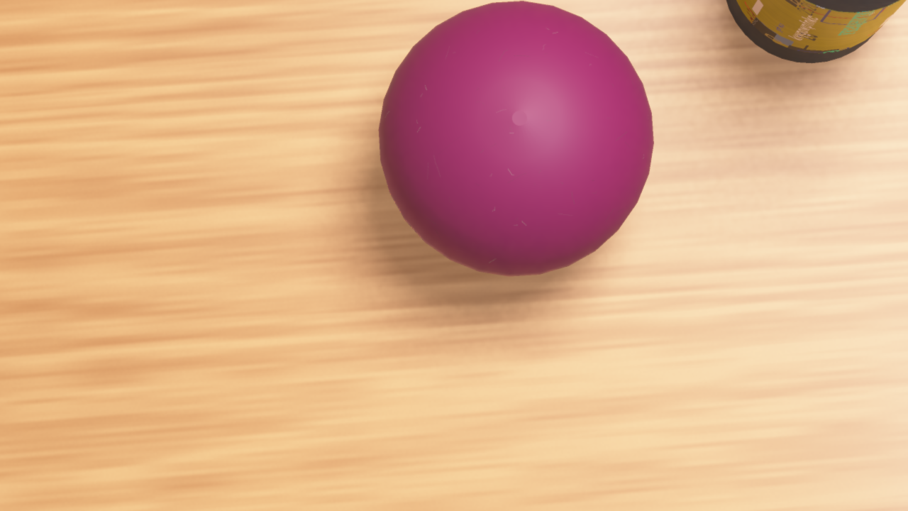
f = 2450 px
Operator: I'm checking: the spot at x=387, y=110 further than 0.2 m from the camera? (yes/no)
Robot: Yes
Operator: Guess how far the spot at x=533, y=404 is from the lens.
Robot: Roughly 0.623 m
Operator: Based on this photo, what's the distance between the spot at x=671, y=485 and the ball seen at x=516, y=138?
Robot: Roughly 0.111 m
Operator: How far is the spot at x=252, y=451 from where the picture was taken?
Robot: Roughly 0.622 m
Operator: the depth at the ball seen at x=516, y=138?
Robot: Roughly 0.563 m
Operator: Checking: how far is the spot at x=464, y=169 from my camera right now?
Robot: Roughly 0.566 m
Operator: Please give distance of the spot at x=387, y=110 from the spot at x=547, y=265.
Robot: Roughly 0.053 m
